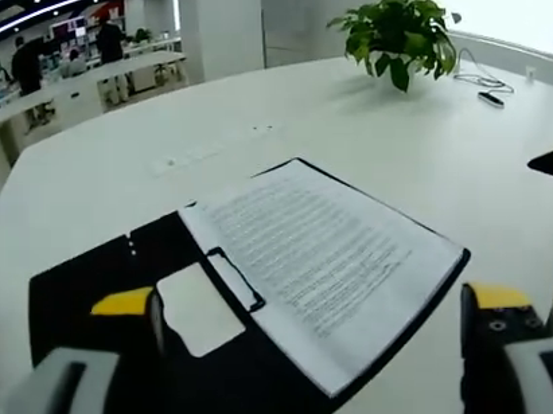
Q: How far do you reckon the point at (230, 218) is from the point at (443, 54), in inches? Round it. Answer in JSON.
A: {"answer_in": 31}
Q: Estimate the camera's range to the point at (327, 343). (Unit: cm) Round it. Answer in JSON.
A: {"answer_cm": 22}
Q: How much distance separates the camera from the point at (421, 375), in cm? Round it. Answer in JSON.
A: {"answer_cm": 18}
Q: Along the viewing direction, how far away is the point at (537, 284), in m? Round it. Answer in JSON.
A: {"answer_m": 0.21}
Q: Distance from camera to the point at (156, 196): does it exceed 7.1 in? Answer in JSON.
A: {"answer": true}
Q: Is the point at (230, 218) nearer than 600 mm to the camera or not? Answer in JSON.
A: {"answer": true}
